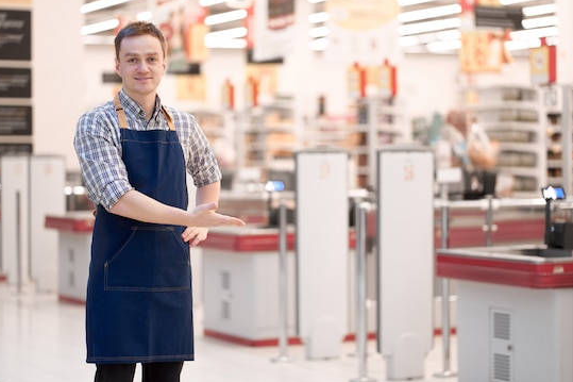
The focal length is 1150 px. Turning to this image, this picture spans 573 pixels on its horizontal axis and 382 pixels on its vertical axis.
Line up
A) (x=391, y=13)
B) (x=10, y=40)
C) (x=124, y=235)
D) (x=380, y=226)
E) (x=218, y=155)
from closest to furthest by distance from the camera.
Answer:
(x=124, y=235) → (x=380, y=226) → (x=391, y=13) → (x=10, y=40) → (x=218, y=155)

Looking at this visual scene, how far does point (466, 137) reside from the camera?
14446 millimetres

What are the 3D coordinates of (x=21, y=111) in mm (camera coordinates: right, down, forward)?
(-3133, -944, 13603)

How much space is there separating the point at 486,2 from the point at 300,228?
5.52 m

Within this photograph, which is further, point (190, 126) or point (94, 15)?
point (94, 15)

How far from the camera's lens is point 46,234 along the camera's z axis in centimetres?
1183

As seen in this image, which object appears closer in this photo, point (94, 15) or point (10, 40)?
point (10, 40)

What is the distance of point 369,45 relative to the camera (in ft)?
36.5

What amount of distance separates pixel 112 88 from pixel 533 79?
18803 mm

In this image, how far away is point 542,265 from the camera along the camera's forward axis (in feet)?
17.2

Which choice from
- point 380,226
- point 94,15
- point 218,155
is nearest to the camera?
point 380,226

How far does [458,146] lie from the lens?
543 inches

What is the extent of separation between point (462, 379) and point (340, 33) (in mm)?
5697

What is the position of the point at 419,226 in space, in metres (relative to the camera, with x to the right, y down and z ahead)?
(0.78, 0.21, 6.79)

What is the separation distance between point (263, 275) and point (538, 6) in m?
13.9

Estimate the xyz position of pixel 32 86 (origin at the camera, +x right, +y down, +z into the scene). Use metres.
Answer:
(-3.01, -1.24, 13.62)

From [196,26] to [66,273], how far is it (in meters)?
6.96

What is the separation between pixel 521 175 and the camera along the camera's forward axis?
59.6ft

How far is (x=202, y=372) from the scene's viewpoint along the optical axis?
22.9 feet

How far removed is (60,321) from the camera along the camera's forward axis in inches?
369

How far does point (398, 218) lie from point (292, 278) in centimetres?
181

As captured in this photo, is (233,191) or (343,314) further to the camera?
(233,191)

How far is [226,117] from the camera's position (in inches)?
1031
